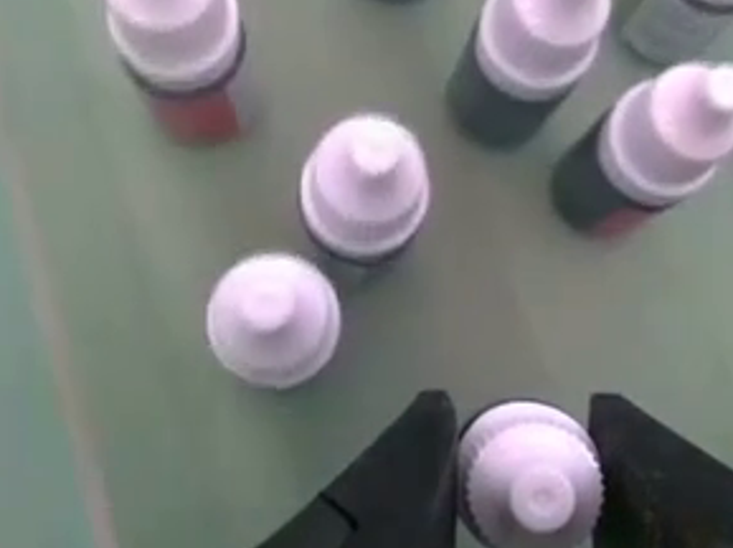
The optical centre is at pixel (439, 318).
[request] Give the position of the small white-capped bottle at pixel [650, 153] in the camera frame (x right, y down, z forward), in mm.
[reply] (30, -22, 116)
